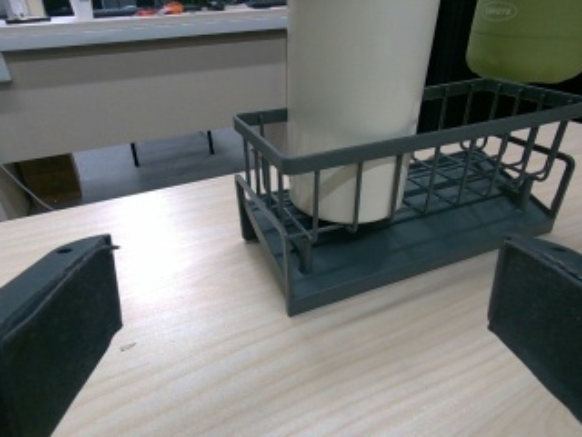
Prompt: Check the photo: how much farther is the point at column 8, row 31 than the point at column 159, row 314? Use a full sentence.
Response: The depth of the point at column 8, row 31 exceeds that of the point at column 159, row 314 by 35.3 in.

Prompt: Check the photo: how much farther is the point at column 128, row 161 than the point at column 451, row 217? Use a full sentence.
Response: The depth of the point at column 128, row 161 exceeds that of the point at column 451, row 217 by 71.6 in.

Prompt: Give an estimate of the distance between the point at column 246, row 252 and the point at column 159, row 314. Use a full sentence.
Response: From the point at column 246, row 252 to the point at column 159, row 314 it is 3.4 in.

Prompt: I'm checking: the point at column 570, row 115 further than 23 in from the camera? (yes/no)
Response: no

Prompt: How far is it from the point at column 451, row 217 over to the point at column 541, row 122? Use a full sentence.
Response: Measured point to point, the point at column 451, row 217 and the point at column 541, row 122 are 3.3 in apart.

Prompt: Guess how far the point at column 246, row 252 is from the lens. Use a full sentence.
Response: The distance between the lens and the point at column 246, row 252 is 12.1 in.

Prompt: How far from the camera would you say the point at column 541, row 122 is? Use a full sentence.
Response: The depth of the point at column 541, row 122 is 10.2 in.

